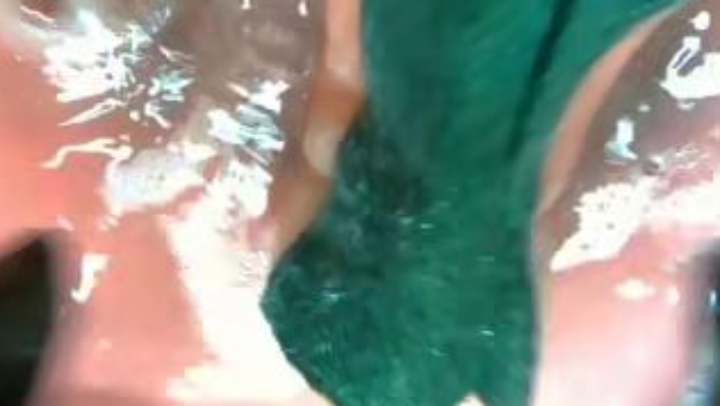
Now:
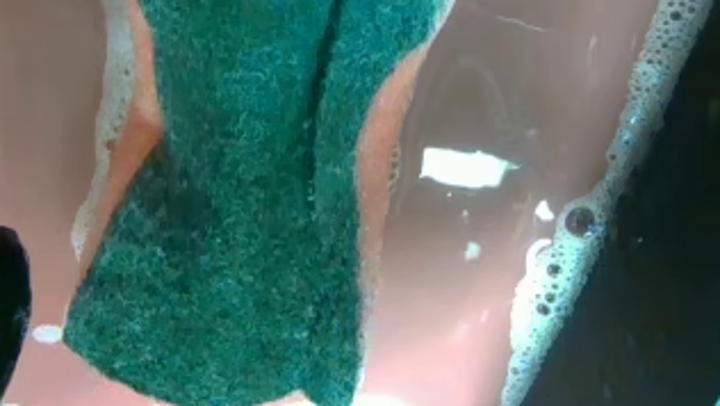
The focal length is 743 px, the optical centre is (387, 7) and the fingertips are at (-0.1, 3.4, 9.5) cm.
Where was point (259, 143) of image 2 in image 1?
[490, 115]
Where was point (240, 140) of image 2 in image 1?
[469, 110]
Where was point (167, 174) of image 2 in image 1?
[369, 144]
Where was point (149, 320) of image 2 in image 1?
[337, 305]
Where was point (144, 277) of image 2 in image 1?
[342, 252]
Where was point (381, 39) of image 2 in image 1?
out of view
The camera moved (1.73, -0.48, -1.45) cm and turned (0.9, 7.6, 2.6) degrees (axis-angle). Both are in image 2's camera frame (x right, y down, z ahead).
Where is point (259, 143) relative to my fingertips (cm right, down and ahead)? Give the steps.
In image 1: (490, 115)
Lens distortion: small
With the camera's turn undone = (490, 115) rotated by (-0.9, -7.6, -2.6) degrees = (396, 123)
Shift in x = 396 - 259 = 137 px
Pixels from centre = 396 - 387 = 9 px
Depth = (focal length * move right - pixels from centre * move ahead) / shift = (743 * 1.73 - 9 * (-1.45)) / 137 = (1285.39 - (-13.05)) / 137 = 1298.44 / 137 = 9.5 cm
Right of the camera = (x - centre x) * depth / focal length = (259 - 387) * 9.5 / 743 = -1.6 cm
Down from the camera = (y - centre y) * depth / focal length = (143 - 7) * 9.5 / 743 = 1.7 cm
From the fingertips = (right, down, depth) - fingertips = (-1.6, 1.7, 9.5) - (-0.1, 3.4, 9.5) = (-1.5, -1.7, 0.0) cm
Between the fingers? maybe
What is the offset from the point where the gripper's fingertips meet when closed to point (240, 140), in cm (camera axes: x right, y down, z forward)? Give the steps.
In image 1: (469, 110)
Lens distortion: small
With the camera's turn undone = (469, 110) rotated by (-0.9, -7.6, -2.6) degrees = (375, 120)
Shift in x = 375 - 240 = 135 px
Pixels from centre = 375 - 387 = -12 px
Depth = (focal length * move right - pixels from centre * move ahead) / shift = (743 * 1.73 - (-12) * (-1.45)) / 135 = (1285.39 - 17.4) / 135 = 1267.99 / 135 = 9.4 cm
Right of the camera = (x - centre x) * depth / focal length = (240 - 387) * 9.4 / 743 = -1.9 cm
Down from the camera = (y - centre y) * depth / focal length = (140 - 7) * 9.4 / 743 = 1.7 cm
From the fingertips = (right, down, depth) - fingertips = (-1.9, 1.7, 9.4) - (-0.1, 3.4, 9.5) = (-1.8, -1.7, -0.1) cm
Between the fingers? maybe
